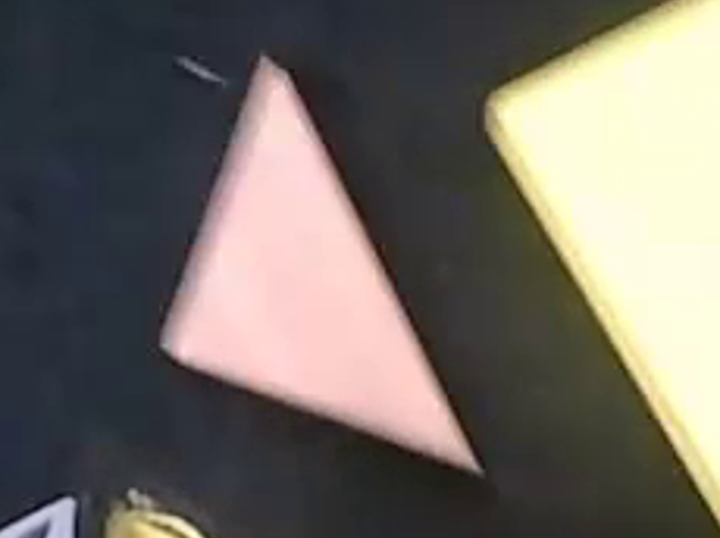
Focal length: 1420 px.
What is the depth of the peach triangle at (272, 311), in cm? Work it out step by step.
Real size ≈ 2.4 cm
Opposite edges: (174, 359), (380, 259)
Size in the image = √((380 - 174)² + (359 - 259)²) = 229 px
Distance from the camera = focal length × real size / size in the image = 1420 × 2.4 / 229 = 14.9 cm
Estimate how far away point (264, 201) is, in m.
0.155
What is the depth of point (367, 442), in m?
0.154
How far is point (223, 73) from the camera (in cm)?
16.9
